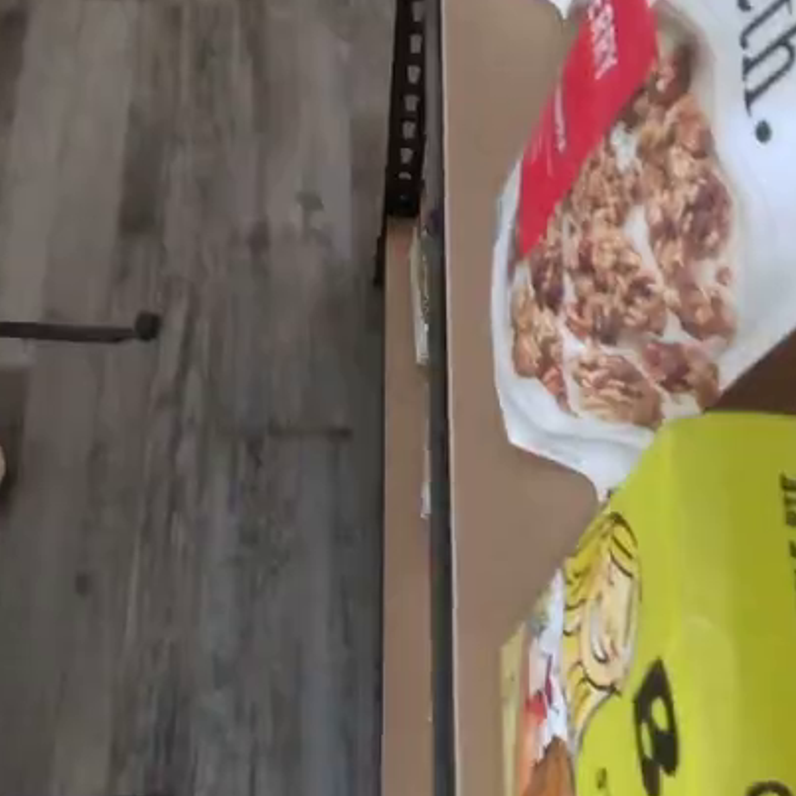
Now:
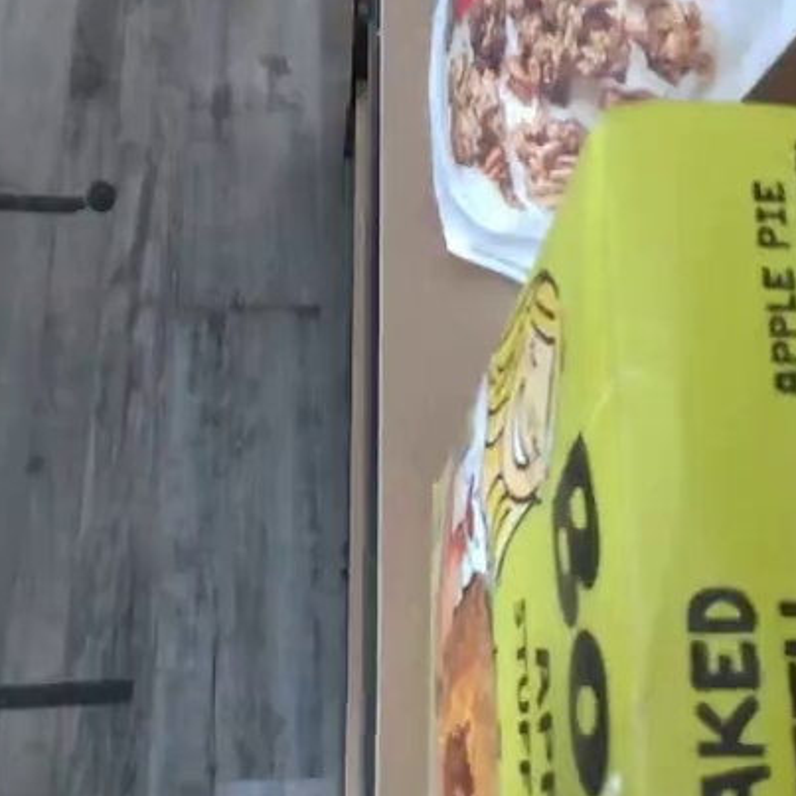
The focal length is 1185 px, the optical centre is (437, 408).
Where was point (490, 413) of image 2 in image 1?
[567, 608]
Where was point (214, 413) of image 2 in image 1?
[252, 533]
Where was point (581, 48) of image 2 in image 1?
[627, 308]
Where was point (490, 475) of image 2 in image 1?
[569, 659]
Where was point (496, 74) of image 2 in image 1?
[555, 312]
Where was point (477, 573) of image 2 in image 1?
[557, 738]
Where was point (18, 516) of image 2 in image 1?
[66, 634]
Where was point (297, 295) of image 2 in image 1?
[329, 419]
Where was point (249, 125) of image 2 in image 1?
[285, 258]
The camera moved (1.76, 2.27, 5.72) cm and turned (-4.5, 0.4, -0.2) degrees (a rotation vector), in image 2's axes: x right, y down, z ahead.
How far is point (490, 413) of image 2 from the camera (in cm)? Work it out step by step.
Same point in image 1: (567, 608)
Lens distortion: small
With the camera's turn undone = (567, 608) rotated by (4.5, -0.4, 0.2) degrees = (557, 514)
Disparity in y = 514 - 413 = 101 px
Pixels from centre = 514 - 408 = 106 px
Depth = (focal length · move down - pixels from centre · move ahead) / disparity = (1185 · 2.27 - 106 · 5.72) / 101 = (2689.95 - 606.32) / 101 = 2083.63 / 101 = 20.6 cm
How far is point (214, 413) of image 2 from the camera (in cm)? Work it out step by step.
Same point in image 1: (252, 533)
Lens distortion: small
With the camera's turn undone = (252, 533) rotated by (4.5, -0.4, 0.2) degrees = (244, 439)
Disparity in x = 244 - 214 = 30 px
Pixels from centre = 244 - 437 = -193 px
Depth = (focal length · move right - pixels from centre · move ahead) / disparity = (1185 · 1.76 - (-193) · 5.72) / 30 = (2085.6 - (-1103.96)) / 30 = 3189.56 / 30 = 106.3 cm
